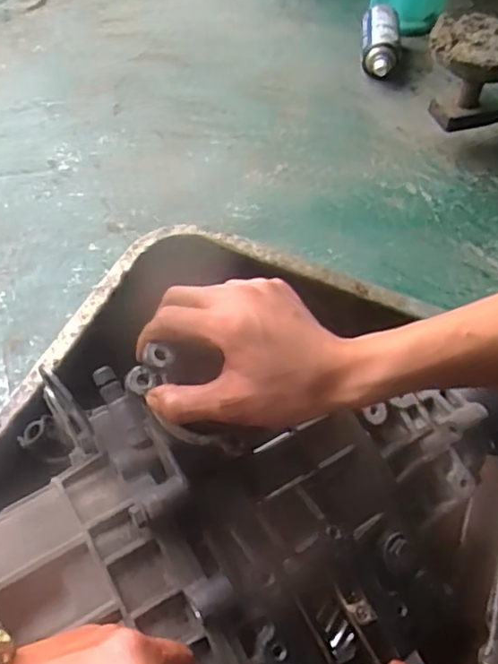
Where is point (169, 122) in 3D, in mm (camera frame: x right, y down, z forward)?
(-118, -312, 950)

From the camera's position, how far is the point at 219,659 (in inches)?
14.76

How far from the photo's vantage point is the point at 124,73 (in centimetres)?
102.6

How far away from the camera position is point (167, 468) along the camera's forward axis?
0.392 meters

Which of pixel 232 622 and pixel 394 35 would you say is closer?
pixel 232 622

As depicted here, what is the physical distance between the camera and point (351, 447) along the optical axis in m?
0.454

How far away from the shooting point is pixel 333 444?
0.450 metres

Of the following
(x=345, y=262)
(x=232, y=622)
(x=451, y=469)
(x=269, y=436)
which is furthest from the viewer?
(x=345, y=262)

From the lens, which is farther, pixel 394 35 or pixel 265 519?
pixel 394 35

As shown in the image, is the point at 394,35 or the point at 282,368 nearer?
the point at 282,368

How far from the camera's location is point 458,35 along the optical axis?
0.835 metres

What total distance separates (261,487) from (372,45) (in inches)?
32.90

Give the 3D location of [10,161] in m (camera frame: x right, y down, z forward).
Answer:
(-0.334, -0.238, 0.881)

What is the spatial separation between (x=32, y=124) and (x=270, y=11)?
515 millimetres

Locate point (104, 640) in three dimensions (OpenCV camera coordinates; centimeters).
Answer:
(-7.2, 15.5, 31.1)

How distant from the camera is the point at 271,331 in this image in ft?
1.142

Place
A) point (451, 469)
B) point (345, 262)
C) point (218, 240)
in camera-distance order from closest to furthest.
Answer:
1. point (451, 469)
2. point (218, 240)
3. point (345, 262)

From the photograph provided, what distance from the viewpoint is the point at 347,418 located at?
46.3 centimetres

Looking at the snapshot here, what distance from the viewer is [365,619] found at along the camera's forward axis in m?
0.397

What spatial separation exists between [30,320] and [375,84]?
2.219 ft

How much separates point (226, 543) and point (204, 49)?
928 millimetres

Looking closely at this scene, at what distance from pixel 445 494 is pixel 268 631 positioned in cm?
19.4

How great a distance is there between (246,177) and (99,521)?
24.27 inches
